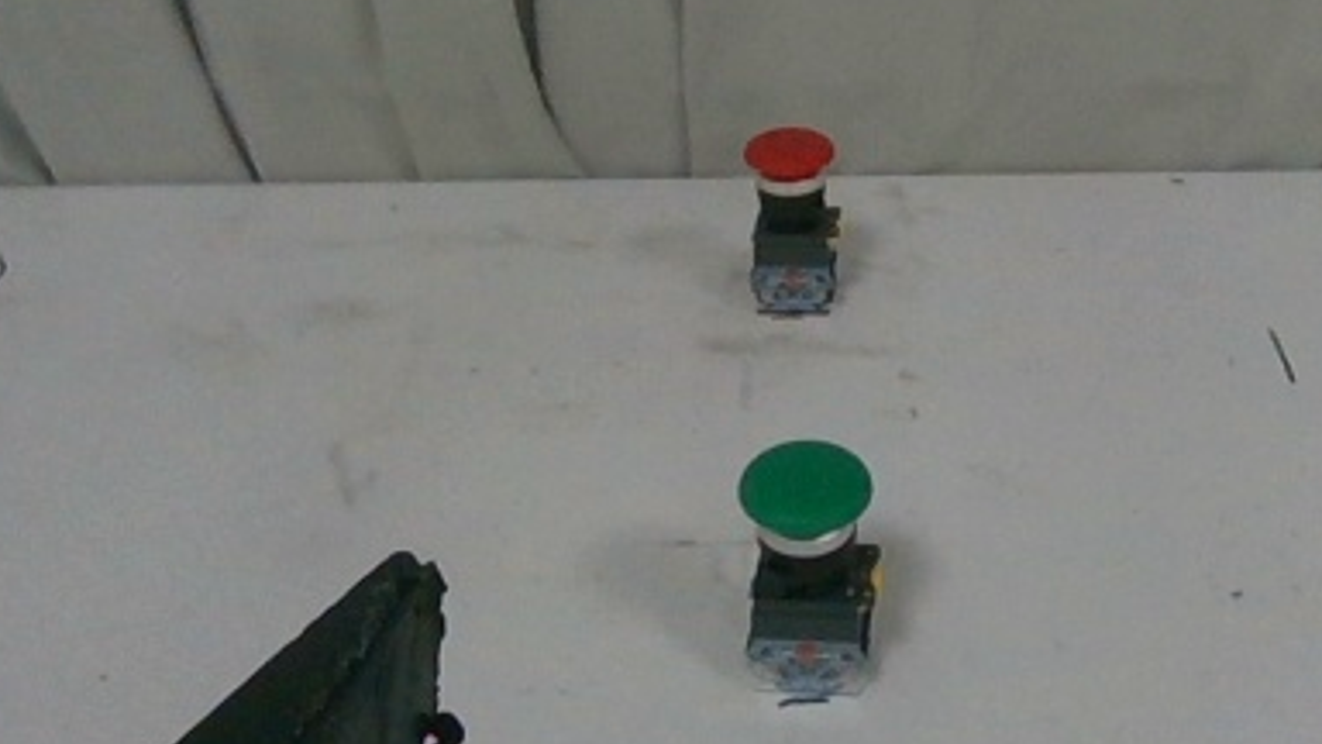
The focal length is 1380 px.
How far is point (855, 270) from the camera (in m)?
0.63
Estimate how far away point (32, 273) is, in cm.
63.9
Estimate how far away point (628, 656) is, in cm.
43.3
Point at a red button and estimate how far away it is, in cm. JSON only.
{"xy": [786, 156], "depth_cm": 56.8}
